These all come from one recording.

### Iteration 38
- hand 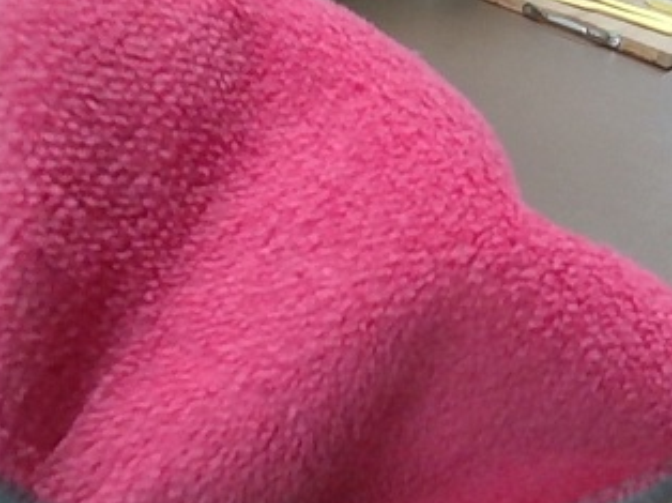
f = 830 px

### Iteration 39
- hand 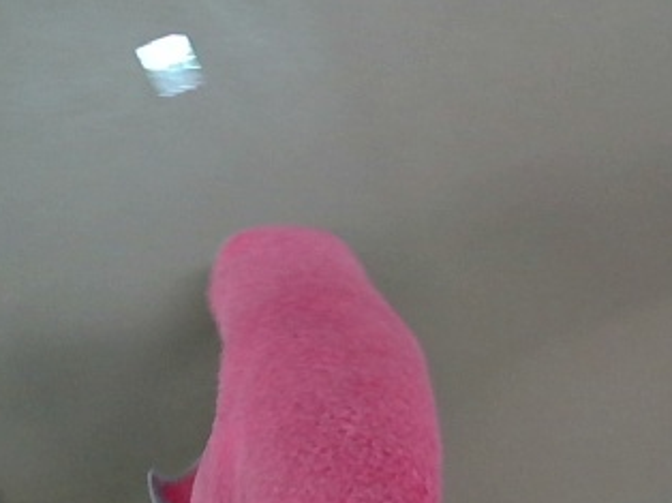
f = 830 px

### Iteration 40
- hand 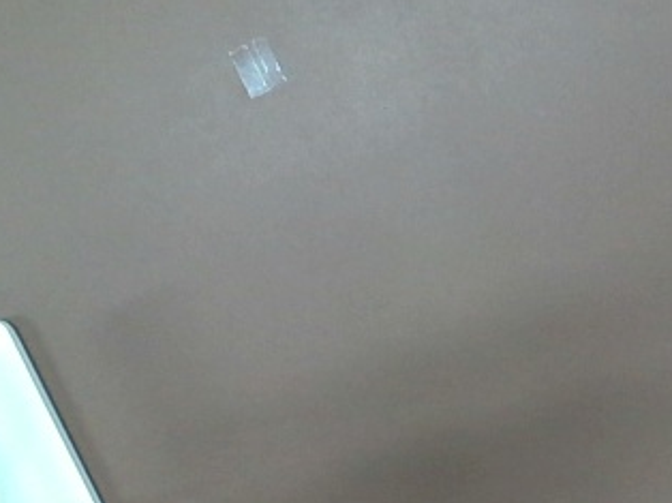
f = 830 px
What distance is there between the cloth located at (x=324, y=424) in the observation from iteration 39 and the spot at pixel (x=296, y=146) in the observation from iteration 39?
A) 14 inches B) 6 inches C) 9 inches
A
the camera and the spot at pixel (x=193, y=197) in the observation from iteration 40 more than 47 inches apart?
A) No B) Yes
A
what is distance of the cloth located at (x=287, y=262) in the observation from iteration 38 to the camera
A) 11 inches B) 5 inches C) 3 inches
B
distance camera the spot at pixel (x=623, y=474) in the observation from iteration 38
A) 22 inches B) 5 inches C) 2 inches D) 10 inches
B
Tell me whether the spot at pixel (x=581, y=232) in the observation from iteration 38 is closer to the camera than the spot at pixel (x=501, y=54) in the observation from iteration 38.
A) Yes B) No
A
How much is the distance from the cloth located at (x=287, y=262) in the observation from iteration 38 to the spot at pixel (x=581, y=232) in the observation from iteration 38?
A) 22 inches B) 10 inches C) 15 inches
C
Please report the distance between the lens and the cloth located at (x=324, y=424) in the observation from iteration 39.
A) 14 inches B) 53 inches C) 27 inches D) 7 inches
D
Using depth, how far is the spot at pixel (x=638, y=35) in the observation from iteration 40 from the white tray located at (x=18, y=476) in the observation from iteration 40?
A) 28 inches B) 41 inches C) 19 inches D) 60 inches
C
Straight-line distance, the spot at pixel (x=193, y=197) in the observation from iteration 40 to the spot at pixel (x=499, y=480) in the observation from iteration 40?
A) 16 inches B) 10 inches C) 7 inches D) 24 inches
B
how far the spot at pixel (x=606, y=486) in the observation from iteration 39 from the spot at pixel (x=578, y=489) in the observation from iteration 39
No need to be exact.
1 inch
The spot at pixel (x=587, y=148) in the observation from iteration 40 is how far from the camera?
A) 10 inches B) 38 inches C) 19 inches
C
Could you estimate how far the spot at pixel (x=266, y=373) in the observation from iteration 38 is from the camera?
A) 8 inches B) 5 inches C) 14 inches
B
